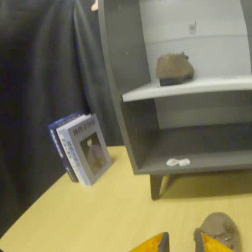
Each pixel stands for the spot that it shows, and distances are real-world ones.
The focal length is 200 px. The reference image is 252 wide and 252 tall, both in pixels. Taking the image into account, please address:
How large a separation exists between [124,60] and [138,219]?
0.450 meters

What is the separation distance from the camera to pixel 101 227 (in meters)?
0.458

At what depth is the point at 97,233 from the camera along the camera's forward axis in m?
0.440

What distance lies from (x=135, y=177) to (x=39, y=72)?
0.689 meters

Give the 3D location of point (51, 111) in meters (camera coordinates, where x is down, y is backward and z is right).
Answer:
(-0.087, -0.888, -0.359)

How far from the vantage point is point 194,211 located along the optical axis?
41.5 centimetres

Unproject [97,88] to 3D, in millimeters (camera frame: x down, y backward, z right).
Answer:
(-214, -970, -151)

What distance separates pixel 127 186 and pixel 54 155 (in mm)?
453

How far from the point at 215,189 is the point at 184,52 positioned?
0.508 m

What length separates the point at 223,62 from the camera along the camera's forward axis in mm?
558

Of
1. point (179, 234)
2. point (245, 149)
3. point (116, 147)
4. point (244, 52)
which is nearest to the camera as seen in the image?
point (179, 234)

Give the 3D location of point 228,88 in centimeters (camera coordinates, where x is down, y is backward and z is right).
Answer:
(-9.0, -33.7, 19.0)

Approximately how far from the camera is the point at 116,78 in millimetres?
407

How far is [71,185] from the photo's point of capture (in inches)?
28.33

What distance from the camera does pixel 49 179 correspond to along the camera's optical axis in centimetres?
87.2

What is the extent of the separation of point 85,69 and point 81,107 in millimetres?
216

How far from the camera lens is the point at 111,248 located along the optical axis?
1.241 ft

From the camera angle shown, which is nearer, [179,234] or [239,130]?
[179,234]

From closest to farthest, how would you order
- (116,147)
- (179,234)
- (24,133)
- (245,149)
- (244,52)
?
(179,234) → (245,149) → (244,52) → (24,133) → (116,147)

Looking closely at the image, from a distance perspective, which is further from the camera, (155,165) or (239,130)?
(239,130)

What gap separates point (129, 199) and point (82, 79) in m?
0.730

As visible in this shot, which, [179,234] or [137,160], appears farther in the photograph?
[137,160]

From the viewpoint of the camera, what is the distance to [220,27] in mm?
522
